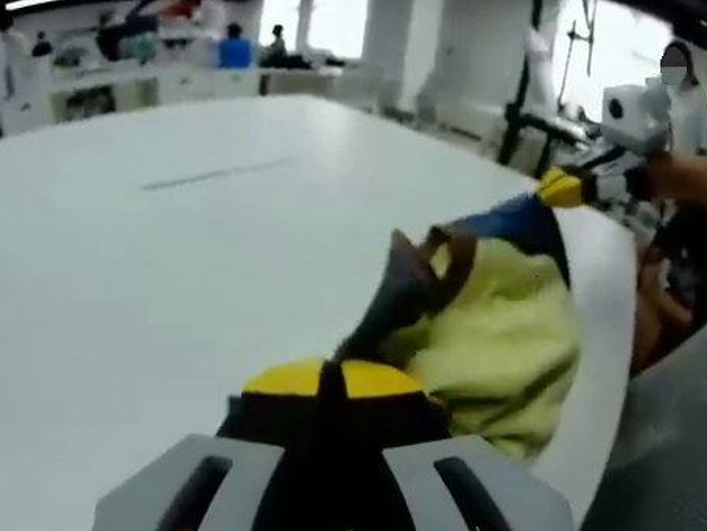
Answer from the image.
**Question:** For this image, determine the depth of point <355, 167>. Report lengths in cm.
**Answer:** 55.1 cm

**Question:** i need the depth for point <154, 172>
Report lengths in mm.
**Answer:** 422 mm

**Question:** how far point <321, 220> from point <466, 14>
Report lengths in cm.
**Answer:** 503.2 cm

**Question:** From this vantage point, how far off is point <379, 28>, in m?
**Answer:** 3.475 m

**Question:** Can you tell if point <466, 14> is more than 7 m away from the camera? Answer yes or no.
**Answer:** no

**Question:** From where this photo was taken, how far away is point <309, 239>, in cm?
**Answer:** 35.1 cm

